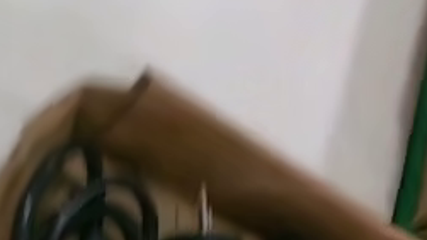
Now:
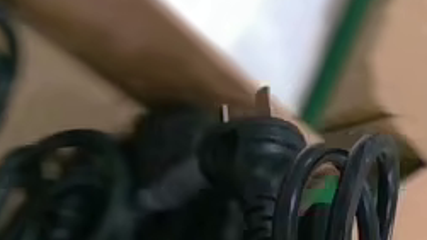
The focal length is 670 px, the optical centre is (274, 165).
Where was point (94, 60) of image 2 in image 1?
[212, 205]
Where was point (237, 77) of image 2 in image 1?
[343, 202]
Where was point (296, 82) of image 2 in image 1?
[385, 186]
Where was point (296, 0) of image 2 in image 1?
[372, 110]
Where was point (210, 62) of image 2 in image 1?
[318, 193]
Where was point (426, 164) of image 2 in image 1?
out of view
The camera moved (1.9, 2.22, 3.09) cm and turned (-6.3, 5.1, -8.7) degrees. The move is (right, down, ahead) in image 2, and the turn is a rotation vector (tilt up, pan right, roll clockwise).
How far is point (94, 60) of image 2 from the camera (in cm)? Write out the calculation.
Same point in image 1: (212, 205)
Lens distortion: small
With the camera's turn undone = (212, 205) rotated by (6.3, -5.1, 8.7) degrees = (152, 117)
Disparity in x = 152 − 94 = 58 px
Pixels from centre = 152 − 274 = -122 px
Depth = (focal length × move right − pixels from centre × move ahead) / disparity = (670 × 1.9 − (-122) × 3.09) / 58 = (1273 − (-376.98)) / 58 = 1649.98 / 58 = 28.4 cm
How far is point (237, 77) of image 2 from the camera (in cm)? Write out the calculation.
Same point in image 1: (343, 202)
Lens distortion: small
With the camera's turn undone = (343, 202) rotated by (6.3, -5.1, 8.7) degrees = (282, 134)
Disparity in y = 134 − 77 = 57 px
Pixels from centre = 134 − 165 = -31 px
Depth = (focal length × move down − pixels from centre × move ahead) / disparity = (670 × 2.22 − (-31) × 3.09) / 57 = (1487.4 − (-95.79)) / 57 = 1583.19 / 57 = 27.8 cm
